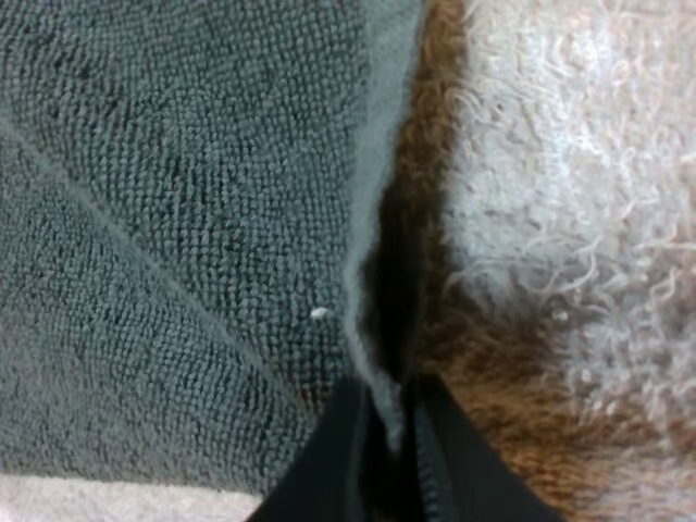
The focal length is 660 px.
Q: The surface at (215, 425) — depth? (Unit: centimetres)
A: I'd estimate 13.6 cm.
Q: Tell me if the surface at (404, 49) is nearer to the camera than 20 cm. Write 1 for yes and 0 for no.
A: 1
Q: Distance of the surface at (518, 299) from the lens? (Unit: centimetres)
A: 11.9 cm or so.
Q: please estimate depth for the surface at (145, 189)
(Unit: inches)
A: I'd say 5.4 in.
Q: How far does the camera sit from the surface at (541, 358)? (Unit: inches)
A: That's 4.8 in.
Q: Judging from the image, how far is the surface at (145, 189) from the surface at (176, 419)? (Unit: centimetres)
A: Roughly 4.8 cm in a straight line.
